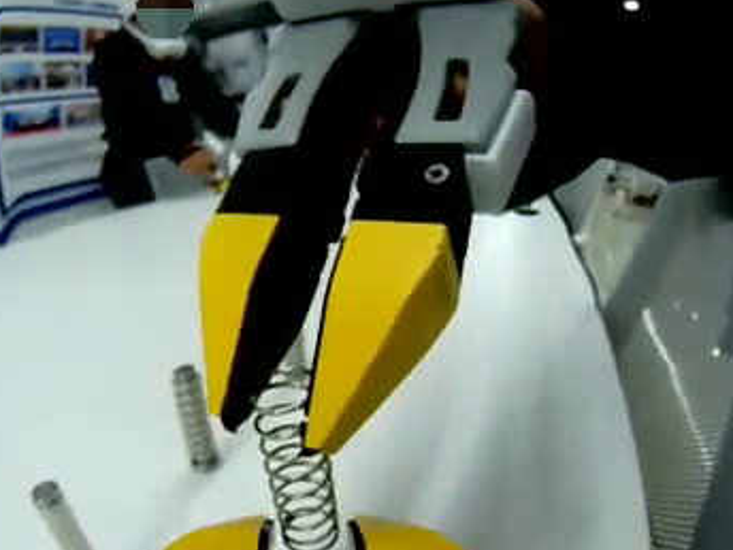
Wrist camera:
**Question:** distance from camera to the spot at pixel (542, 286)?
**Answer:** Approx. 468 mm

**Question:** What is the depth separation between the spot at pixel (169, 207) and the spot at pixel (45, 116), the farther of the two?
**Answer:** Approx. 756 mm

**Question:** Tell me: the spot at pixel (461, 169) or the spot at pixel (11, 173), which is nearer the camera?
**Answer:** The spot at pixel (461, 169)

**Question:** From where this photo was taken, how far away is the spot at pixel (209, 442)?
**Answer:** Approx. 207 mm

